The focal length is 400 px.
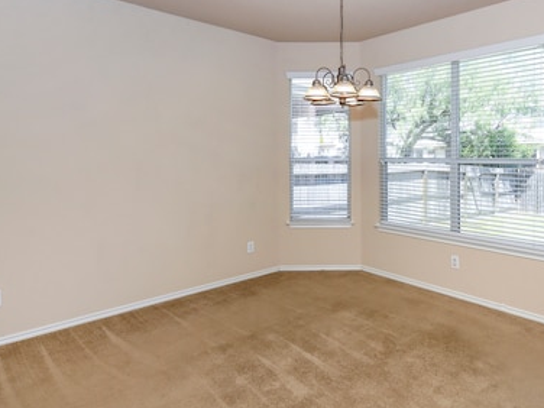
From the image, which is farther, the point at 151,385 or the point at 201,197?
the point at 201,197

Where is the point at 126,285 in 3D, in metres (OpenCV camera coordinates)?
(-1.29, 0.73, 4.05)

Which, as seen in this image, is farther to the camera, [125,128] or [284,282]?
[284,282]

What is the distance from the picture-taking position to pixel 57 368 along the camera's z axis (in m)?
3.09

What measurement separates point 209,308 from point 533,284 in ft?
9.65

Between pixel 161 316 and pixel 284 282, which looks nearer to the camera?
pixel 161 316

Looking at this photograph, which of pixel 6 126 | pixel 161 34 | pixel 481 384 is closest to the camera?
pixel 481 384

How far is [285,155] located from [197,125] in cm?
117

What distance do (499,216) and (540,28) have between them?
1709 millimetres

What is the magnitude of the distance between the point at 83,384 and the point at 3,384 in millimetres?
492

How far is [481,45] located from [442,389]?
296 cm

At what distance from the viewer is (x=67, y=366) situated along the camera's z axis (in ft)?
10.2

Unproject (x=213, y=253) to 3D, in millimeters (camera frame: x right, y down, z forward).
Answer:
(-591, 521, 4583)

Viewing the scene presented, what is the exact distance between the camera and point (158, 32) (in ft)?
13.0

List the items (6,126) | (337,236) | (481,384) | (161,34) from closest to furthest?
(481,384), (6,126), (161,34), (337,236)

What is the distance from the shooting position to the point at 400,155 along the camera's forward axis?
4.37 m

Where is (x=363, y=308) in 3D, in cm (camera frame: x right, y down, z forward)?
(88, 97, 373)

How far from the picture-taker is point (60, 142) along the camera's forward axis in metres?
3.57

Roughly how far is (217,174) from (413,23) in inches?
105

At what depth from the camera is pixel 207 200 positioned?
4.47 meters

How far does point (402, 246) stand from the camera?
4.38 m

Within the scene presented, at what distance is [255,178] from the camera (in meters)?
4.83

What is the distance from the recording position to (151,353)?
320 centimetres
